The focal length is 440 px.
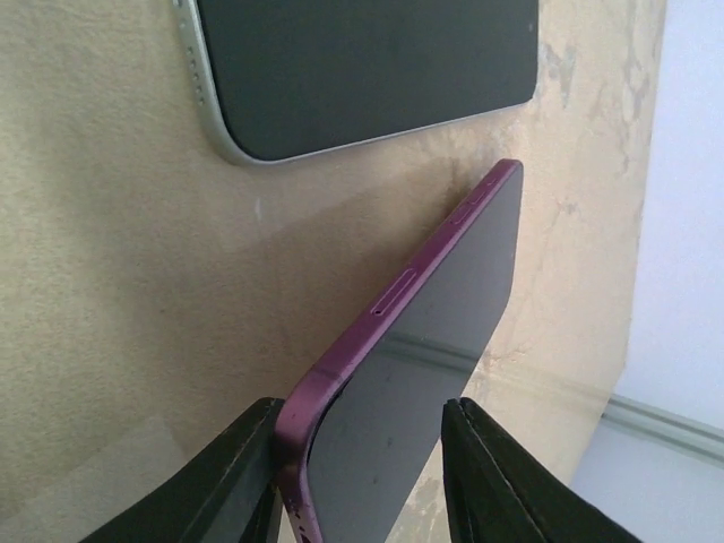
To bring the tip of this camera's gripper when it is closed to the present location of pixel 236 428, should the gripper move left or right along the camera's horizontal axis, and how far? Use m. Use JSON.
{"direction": "left", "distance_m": 0.022}

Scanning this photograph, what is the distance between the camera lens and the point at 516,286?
0.233m

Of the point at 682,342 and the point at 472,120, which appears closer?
the point at 472,120

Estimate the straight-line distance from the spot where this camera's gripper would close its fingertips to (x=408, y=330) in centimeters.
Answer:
2.6

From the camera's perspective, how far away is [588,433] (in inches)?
17.79

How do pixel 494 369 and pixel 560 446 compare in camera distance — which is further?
pixel 560 446

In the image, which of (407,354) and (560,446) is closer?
(407,354)

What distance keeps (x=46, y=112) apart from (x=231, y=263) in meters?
0.044

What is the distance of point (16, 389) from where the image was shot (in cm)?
7.5

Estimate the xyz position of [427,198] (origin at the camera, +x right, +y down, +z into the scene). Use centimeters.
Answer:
(2.3, -2.5, 15.6)

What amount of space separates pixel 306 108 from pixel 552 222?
20.0 cm

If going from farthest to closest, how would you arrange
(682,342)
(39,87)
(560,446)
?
(682,342) > (560,446) > (39,87)

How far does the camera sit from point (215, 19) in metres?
0.082

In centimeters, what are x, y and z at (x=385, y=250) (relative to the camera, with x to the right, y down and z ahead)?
(0.7, -0.6, 14.4)

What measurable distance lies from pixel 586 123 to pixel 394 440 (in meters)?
0.239

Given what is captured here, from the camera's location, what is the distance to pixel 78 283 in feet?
0.260

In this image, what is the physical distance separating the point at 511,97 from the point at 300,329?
12.0cm

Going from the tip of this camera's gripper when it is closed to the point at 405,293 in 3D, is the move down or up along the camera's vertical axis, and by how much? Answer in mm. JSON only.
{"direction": "up", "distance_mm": 27}

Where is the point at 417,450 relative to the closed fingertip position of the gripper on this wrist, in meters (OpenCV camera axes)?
(0.017, 0.025, 0.046)

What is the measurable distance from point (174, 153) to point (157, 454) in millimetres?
65

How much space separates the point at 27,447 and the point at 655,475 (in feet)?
1.948

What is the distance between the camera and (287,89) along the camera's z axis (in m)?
0.096

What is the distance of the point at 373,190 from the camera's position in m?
0.134

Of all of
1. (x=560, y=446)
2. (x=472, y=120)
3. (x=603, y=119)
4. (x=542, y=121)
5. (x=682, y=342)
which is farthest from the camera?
(x=682, y=342)

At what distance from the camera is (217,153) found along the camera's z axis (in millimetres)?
94

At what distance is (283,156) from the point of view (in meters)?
0.099

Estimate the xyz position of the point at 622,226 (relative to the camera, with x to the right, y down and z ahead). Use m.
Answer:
(0.232, -0.038, 0.392)
